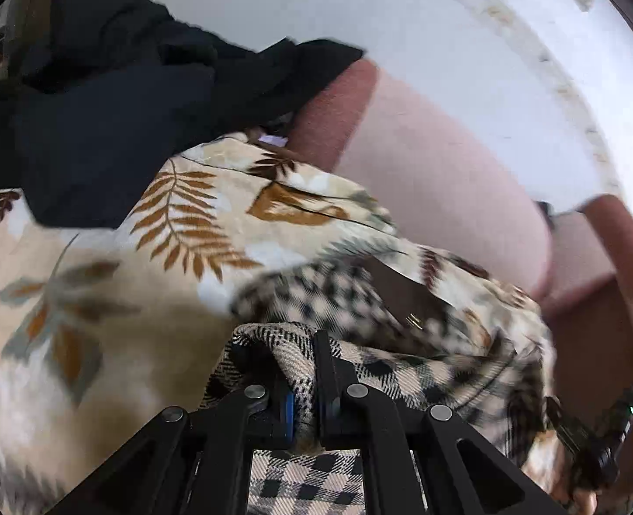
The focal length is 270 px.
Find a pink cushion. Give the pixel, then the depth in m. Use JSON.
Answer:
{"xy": [434, 167], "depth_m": 0.430}

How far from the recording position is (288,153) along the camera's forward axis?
1.227 ft

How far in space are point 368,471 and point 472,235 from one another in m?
0.55

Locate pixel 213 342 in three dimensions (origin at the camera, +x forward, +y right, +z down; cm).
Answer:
(22.4, -9.3, 7.7)

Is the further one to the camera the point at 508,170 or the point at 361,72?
the point at 508,170

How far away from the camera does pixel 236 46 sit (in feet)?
1.24

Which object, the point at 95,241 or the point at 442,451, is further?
the point at 95,241

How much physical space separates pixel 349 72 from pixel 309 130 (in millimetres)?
140

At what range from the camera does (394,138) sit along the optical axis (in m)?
0.41

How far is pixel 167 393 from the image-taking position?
0.17 meters

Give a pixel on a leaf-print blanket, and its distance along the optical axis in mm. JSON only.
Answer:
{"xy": [103, 255], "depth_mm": 203}

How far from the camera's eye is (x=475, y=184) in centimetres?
45.1

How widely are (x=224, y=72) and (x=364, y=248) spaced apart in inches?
13.62

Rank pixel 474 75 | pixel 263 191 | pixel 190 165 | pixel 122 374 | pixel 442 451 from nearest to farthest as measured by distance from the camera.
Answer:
1. pixel 442 451
2. pixel 122 374
3. pixel 190 165
4. pixel 263 191
5. pixel 474 75

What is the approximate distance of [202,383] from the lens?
0.648 feet

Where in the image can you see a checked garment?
[400, 381]

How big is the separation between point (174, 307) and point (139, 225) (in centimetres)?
10.1

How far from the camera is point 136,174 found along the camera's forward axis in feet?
0.76

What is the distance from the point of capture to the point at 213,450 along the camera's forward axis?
4.9cm

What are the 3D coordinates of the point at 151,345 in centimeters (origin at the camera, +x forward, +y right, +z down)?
(19.0, -14.1, 7.4)
